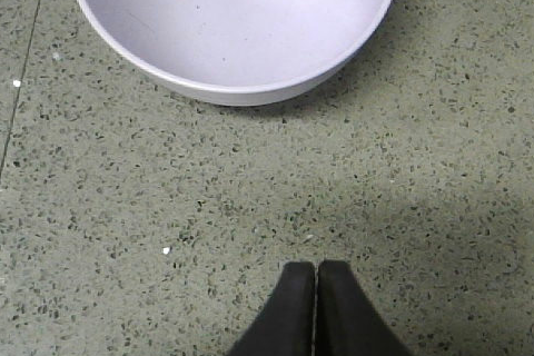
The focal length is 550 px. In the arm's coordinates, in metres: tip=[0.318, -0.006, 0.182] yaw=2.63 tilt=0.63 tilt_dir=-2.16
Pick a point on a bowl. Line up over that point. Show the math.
Bowl: at (240, 10)
Going straight down, the gripper lands at: (294, 306)
Error right in the picture ~ -0.030 m
Error up in the picture ~ 0.141 m
Picture right, in the arm's axes = (cos(yaw), sin(yaw)) = (cos(2.63), sin(2.63)) = (-0.872, 0.490)
Picture up, in the arm's axes = (-sin(yaw), cos(yaw)) = (-0.490, -0.872)
Move = error right * picture right + error up * picture up = -0.030 * (-0.872, 0.490) + 0.141 * (-0.490, -0.872) = (-0.043, -0.138) m
Target = tip + move = (0.318, -0.006) + (-0.043, -0.138) = (0.275, -0.144) m
Distance to move = sqrt((-0.043)**2 + (-0.138)**2) = 0.145 m
Lined up before moving (within 0.02 m)? 0.145 >= 0.02, so no
